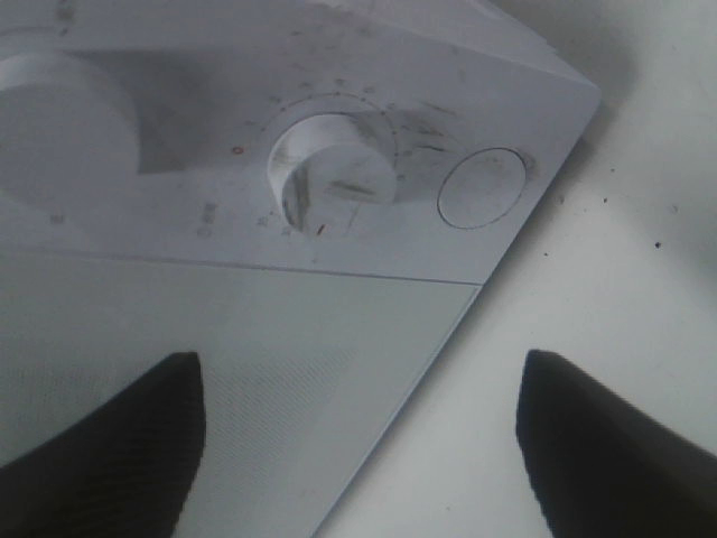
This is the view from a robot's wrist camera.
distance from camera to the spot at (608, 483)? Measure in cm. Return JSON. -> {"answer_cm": 8.4}
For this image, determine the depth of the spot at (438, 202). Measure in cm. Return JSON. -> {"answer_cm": 20.4}
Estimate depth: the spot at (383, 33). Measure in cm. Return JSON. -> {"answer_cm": 15.8}
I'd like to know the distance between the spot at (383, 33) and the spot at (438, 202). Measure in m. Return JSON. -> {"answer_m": 0.067}
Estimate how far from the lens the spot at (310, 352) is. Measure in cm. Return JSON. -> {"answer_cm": 24.2}
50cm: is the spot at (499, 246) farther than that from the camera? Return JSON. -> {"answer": false}
